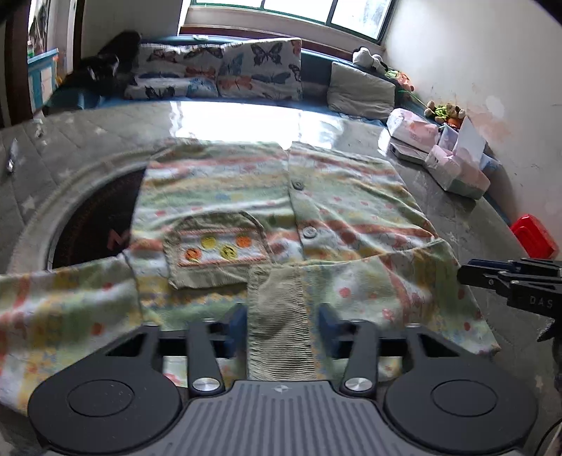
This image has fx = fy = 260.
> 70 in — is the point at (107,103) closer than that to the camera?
yes
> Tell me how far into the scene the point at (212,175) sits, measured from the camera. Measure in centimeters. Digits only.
27.3
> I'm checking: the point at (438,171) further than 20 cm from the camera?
yes
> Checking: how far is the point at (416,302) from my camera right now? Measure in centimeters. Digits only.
18.9
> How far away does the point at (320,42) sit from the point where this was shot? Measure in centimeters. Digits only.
200.8
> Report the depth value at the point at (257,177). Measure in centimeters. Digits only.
28.4
